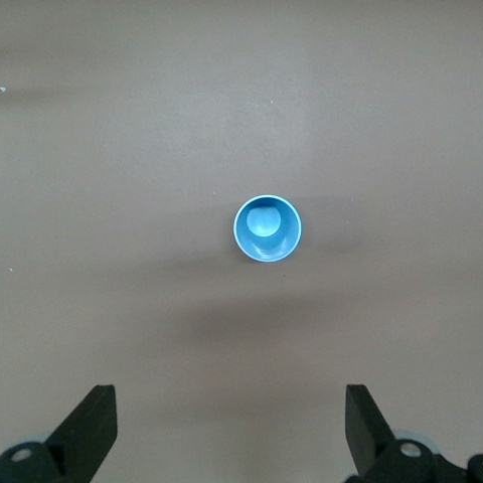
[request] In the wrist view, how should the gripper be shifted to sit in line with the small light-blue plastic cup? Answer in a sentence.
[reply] Adjust 2.6 centimetres to the right and 5.5 centimetres up.
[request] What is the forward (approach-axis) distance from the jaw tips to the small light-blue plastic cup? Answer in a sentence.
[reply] That'd be 39.5 centimetres.
